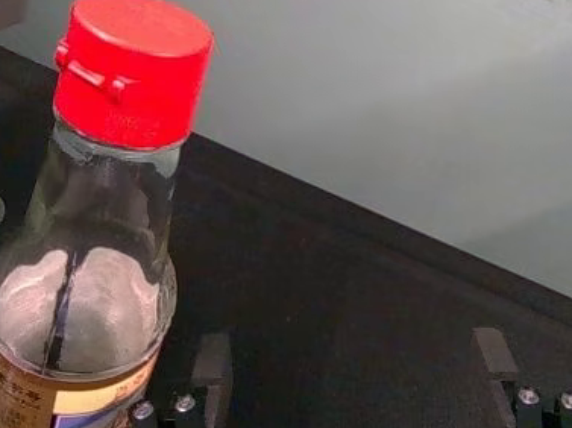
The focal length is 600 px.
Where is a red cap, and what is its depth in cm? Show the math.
Location: (134, 53)
Endpoints: (57, 52), (201, 88)
Size in pixels = sqrt((201 - 57)^2 + (88 - 52)^2) = 148 px
Physical size ≈ 2.8 cm
Distance = focal length * physical size / size in pixels = 600 * 2.8 / 148 = 11.4 cm
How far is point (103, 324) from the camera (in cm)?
14.0
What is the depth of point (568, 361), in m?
0.345
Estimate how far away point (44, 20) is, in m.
0.744
